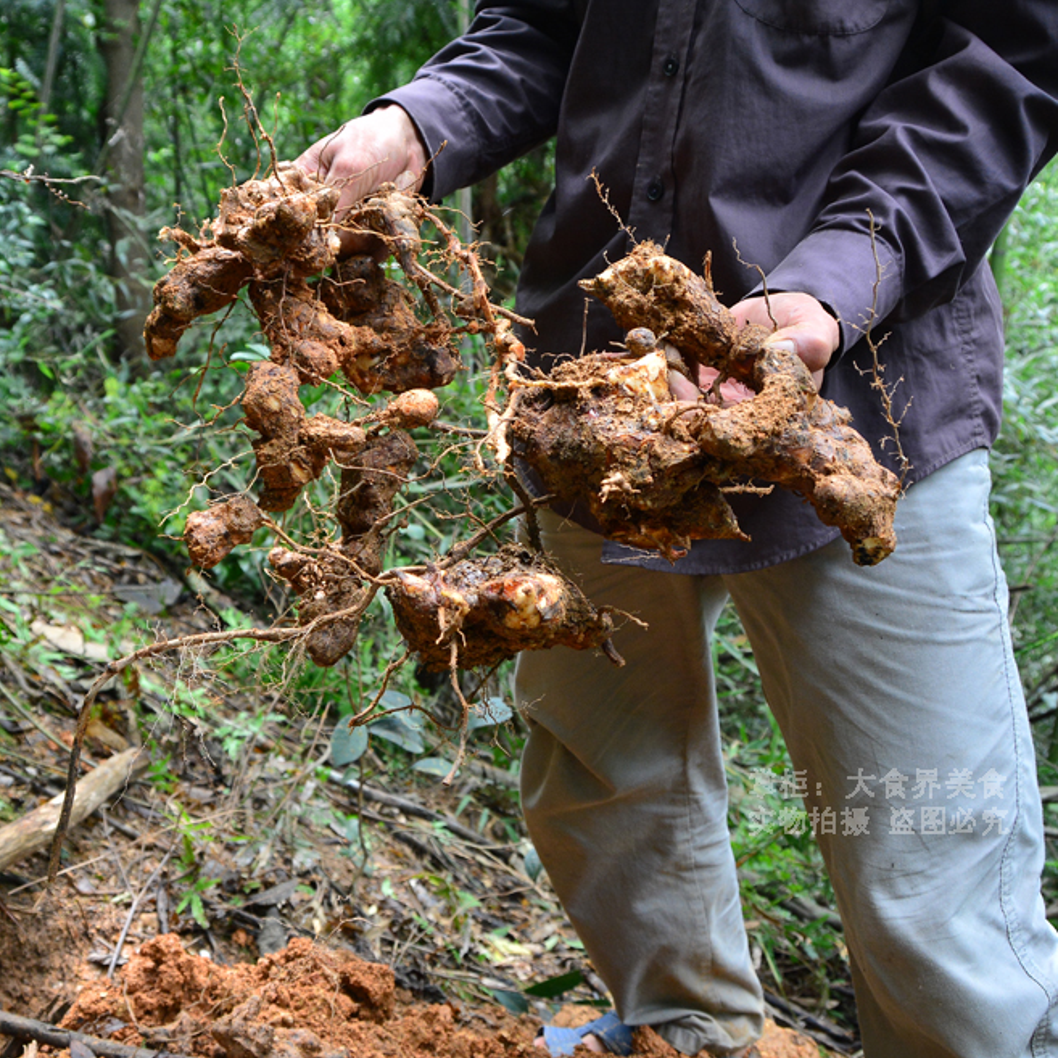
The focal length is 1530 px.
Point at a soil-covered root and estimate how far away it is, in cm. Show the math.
Position in the image: (693, 442)
Endpoints: (519, 380), (896, 503)
Size in pixels = √((896 - 519)² + (503 - 380)²) = 397 px
Actual size ≈ 34.6 cm
Depth = focal length · actual size / size in pixels = 1530 · 34.6 / 397 = 133.3 cm
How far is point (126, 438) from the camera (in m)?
2.933
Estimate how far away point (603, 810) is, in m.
1.693
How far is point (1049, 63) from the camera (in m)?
1.370
